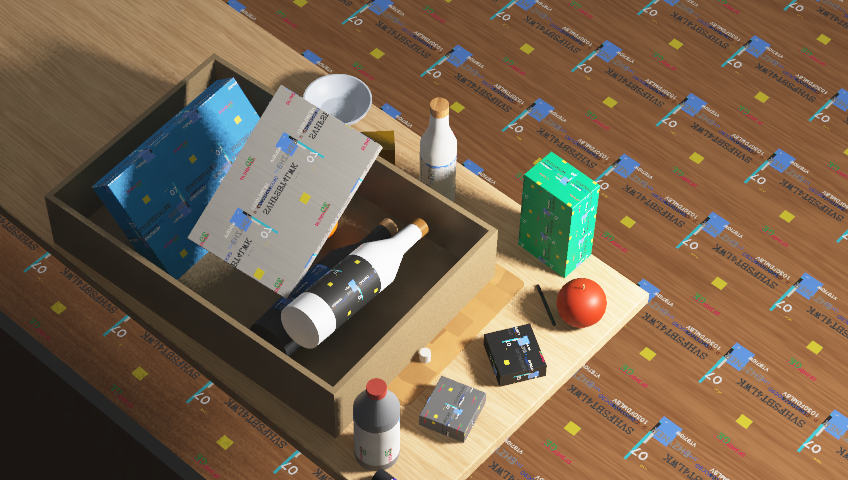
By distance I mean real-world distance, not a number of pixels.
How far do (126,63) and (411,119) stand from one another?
1.277 m

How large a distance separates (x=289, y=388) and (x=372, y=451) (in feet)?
0.558

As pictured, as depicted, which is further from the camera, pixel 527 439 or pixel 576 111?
pixel 576 111

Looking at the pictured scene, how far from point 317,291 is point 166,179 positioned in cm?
33.3

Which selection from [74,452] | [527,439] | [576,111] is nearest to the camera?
[74,452]

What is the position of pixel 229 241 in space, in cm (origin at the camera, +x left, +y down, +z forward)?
(29.8, 0.2, 314.1)

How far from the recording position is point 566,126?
4.767 m

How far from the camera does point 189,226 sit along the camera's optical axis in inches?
128.88

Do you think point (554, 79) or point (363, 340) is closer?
point (363, 340)

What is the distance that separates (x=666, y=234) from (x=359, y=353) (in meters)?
1.513

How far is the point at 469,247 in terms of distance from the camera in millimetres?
3294

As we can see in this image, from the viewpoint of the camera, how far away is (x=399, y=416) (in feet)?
9.911

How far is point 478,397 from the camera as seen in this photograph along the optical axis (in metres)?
3.140

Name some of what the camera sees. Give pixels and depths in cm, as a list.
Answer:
- bowl (340, 97): 354.8 cm

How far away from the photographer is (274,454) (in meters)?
4.206

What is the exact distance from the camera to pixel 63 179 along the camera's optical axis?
3.432 meters

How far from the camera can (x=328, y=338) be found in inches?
127.32

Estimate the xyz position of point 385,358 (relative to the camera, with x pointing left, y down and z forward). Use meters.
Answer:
(0.059, 0.180, 3.119)
